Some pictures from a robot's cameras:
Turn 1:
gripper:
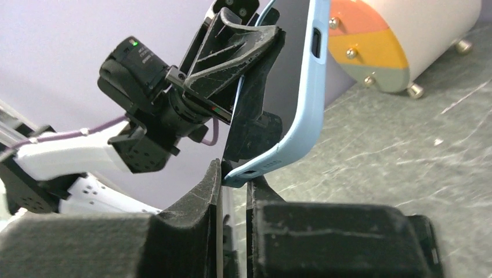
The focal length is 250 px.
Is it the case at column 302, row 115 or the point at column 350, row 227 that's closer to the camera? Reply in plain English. the point at column 350, row 227
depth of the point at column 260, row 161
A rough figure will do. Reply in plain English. About 102 mm.
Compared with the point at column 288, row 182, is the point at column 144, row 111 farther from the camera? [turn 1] No
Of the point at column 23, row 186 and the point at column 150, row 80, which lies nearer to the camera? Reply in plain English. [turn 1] The point at column 150, row 80 is nearer.
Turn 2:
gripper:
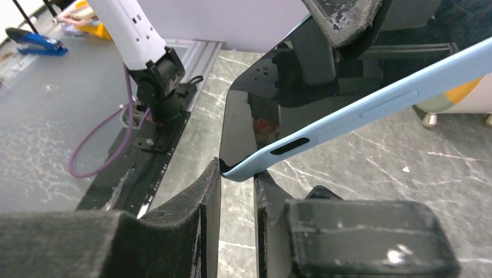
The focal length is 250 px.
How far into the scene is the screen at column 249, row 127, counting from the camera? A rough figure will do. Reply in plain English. Estimated at 125 mm.
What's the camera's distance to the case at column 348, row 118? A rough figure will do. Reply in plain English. Somewhere near 88 mm.
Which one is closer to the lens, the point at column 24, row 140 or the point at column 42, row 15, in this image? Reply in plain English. The point at column 24, row 140 is closer.
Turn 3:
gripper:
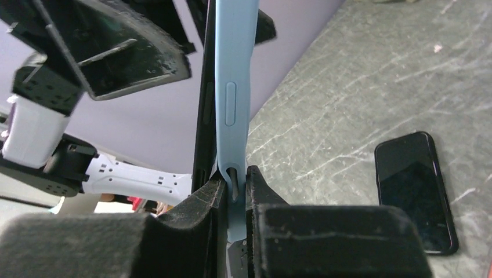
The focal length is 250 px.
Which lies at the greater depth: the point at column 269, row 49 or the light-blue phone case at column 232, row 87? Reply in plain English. I think the point at column 269, row 49.
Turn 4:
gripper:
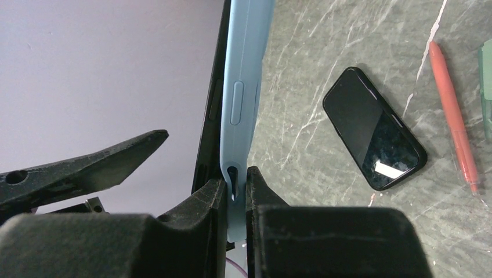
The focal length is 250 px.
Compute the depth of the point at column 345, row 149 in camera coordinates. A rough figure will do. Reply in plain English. Around 352 mm.
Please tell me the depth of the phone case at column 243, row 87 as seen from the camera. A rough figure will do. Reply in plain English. The depth is 91 mm.
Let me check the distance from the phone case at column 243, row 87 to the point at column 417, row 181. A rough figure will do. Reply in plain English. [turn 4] roughly 258 mm
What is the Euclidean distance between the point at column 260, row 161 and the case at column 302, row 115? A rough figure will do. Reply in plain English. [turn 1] Close to 26 mm.
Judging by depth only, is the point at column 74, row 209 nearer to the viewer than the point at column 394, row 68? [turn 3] No
